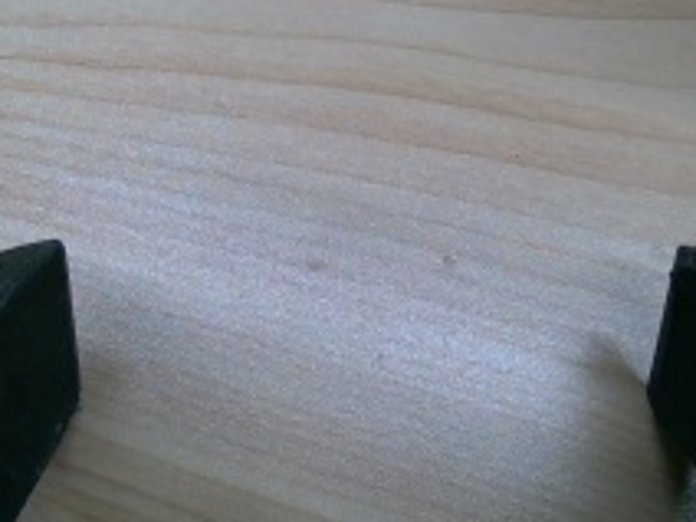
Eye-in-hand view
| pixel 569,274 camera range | 4 in |
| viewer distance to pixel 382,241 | 4 in |
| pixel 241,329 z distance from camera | 4 in |
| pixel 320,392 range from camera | 4 in |
